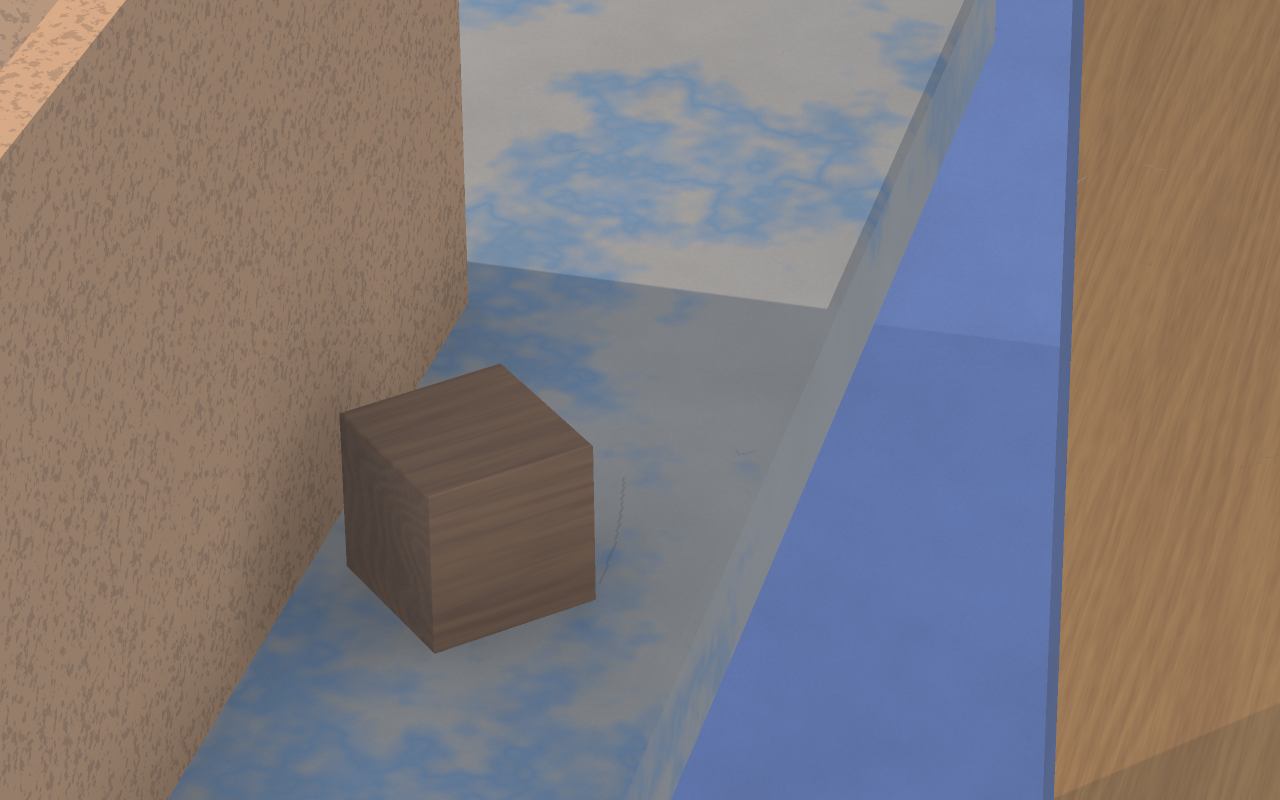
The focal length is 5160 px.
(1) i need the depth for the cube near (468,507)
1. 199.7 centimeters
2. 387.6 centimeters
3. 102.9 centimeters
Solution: 3
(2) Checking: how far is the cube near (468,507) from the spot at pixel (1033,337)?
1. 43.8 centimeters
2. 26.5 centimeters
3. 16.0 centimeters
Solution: 1
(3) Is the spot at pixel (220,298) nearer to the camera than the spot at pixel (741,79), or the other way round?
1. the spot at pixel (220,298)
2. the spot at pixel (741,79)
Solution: 1
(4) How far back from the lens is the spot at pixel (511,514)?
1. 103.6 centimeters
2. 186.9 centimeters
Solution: 1
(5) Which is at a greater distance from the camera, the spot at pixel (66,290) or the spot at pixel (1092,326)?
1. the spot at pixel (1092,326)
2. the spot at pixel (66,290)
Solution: 1
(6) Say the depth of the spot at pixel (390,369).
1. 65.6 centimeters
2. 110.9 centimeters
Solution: 2
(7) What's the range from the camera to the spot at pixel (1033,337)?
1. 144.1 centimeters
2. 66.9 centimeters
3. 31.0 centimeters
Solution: 1
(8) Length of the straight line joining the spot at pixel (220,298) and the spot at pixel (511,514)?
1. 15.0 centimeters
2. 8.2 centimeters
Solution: 2
